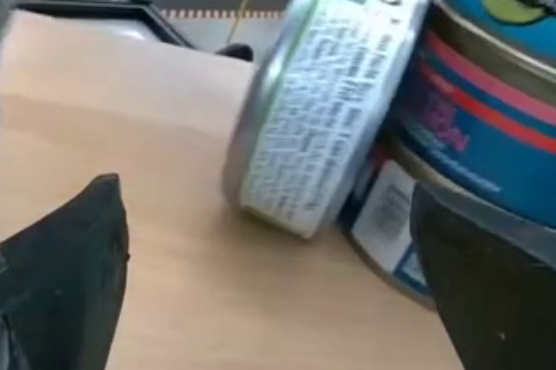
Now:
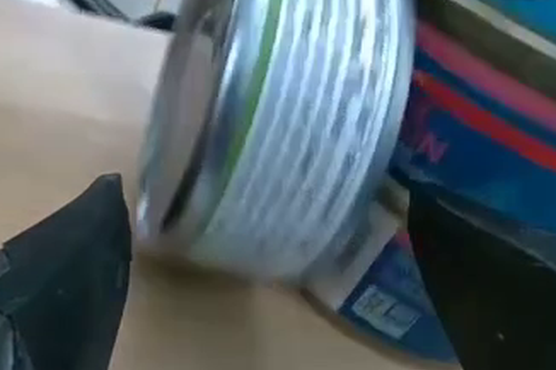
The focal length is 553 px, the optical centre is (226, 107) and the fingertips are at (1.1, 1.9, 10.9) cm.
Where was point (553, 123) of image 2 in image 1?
[542, 117]
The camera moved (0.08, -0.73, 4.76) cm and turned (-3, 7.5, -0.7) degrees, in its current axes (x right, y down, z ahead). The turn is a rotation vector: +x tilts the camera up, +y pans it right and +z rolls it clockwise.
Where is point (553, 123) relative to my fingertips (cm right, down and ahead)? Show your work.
Match in image 1: (542, 117)
Lens distortion: small
Corrected for the turn = (542, 117) rotated by (3, -7.5, 0.7) degrees = (452, 91)
Disparity in x = 452 - 553 = -101 px
Pixels from centre = 452 - 226 = 226 px
Depth = (focal length * move right - pixels from centre * move ahead) / disparity = (553 * 0.08 - 226 * 4.76) / (-101) = (44.24 - 1075.76) / (-101) = -1031.52 / (-101) = 10.2 cm
Right of the camera = (x - centre x) * depth / focal length = (553 - 226) * 10.2 / 553 = 6.0 cm
Down from the camera = (y - centre y) * depth / focal length = (123 - 107) * 10.2 / 553 = 0.3 cm
From the fingertips = (right, down, depth) - fingertips = (6.0, 0.3, 10.2) - (1.1, 1.9, 10.9) = (4.9, -1.6, -0.7) cm
Between the fingers? no
